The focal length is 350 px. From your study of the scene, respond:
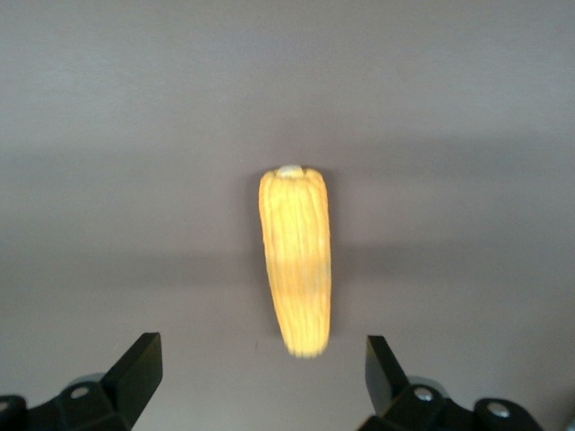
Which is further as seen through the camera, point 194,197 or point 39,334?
point 39,334

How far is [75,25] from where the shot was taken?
0.814 feet

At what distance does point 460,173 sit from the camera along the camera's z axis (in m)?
0.273

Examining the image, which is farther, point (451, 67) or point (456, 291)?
point (456, 291)

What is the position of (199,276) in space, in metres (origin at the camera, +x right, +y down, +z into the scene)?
(-0.079, 0.052, 0.304)

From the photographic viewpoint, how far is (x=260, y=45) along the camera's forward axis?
249mm

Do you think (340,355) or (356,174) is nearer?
(356,174)

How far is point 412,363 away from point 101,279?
0.296 meters

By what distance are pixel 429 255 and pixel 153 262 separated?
23.8 cm

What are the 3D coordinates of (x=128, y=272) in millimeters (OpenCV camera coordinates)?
(-142, 49, 304)

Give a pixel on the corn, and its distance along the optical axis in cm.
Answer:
[297,255], 24.8 cm

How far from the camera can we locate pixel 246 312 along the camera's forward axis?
1.030 feet

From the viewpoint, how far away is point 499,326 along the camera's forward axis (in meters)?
0.313

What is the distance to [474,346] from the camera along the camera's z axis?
31.9 centimetres

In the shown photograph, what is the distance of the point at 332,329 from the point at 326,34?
244mm

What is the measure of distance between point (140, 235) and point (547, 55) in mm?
342

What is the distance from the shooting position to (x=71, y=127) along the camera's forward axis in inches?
10.59

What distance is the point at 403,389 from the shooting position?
0.110 m
